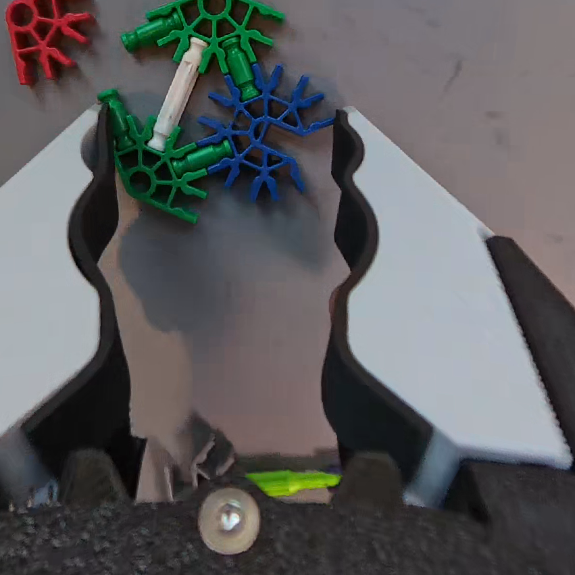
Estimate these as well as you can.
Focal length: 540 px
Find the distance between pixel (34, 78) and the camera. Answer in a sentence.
From the lens, pixel (34, 78) is about 14.2 centimetres away.

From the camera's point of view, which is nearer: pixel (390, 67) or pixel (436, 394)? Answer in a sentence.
Between pixel (390, 67) and pixel (436, 394), the one that comes first in depth is pixel (436, 394).

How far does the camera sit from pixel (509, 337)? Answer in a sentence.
In camera coordinates, pixel (509, 337) has a depth of 8.2 centimetres.

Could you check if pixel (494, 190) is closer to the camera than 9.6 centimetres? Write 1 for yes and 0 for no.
0

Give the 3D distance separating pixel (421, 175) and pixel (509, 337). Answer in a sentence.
From pixel (421, 175) to pixel (509, 337) it is 3.9 centimetres.

